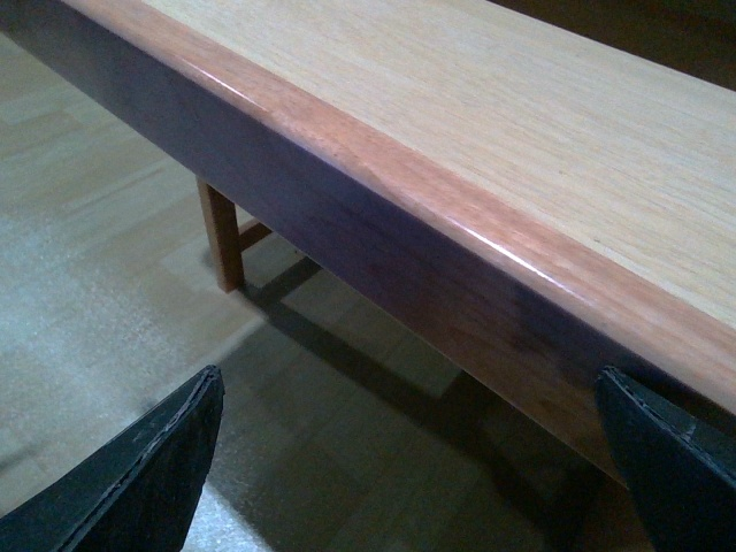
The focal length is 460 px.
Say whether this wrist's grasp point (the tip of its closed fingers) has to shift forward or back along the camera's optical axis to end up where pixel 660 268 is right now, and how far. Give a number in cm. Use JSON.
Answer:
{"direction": "forward", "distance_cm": 3.6}

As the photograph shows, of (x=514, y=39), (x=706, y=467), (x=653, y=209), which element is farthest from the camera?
(x=514, y=39)

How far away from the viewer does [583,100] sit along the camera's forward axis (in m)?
0.202

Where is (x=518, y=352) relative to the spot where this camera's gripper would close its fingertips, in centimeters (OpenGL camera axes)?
(3.0, 0.4, -1.6)

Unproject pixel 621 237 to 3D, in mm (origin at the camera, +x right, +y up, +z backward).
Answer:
(80, 14, -144)

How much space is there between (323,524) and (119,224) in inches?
30.94

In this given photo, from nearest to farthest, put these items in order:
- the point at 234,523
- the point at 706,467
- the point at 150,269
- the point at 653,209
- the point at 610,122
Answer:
the point at 706,467 → the point at 653,209 → the point at 610,122 → the point at 234,523 → the point at 150,269

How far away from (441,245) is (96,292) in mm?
982

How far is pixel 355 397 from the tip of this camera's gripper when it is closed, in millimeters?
752

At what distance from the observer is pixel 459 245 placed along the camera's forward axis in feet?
0.359

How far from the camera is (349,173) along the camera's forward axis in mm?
121

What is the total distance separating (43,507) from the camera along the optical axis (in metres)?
0.061

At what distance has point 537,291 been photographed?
0.336ft

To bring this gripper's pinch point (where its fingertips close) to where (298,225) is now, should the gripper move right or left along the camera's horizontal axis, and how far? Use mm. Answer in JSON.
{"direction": "left", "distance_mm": 31}

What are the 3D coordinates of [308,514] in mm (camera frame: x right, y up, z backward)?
(-92, -357, -698)

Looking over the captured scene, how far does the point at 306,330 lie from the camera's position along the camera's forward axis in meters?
0.909

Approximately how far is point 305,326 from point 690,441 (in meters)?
0.861

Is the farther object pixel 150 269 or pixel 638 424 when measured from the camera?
pixel 150 269

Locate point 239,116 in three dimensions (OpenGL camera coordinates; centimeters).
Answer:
(-3.9, 5.0, -13.9)

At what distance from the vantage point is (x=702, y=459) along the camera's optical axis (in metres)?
0.072

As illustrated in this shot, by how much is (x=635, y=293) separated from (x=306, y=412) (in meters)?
0.756

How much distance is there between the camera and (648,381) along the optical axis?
9.8 cm

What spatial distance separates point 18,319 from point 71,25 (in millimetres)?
893

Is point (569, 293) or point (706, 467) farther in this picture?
point (569, 293)

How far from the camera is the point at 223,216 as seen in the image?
0.803 meters

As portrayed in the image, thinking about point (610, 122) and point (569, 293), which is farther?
point (610, 122)
